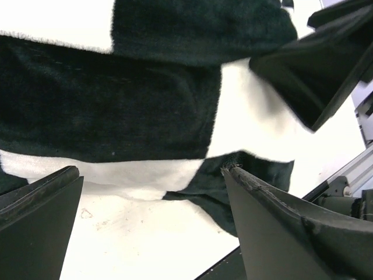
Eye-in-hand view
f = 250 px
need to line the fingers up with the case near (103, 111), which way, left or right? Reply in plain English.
For the case near (103, 111), it's left.
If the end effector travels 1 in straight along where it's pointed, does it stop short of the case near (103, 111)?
yes
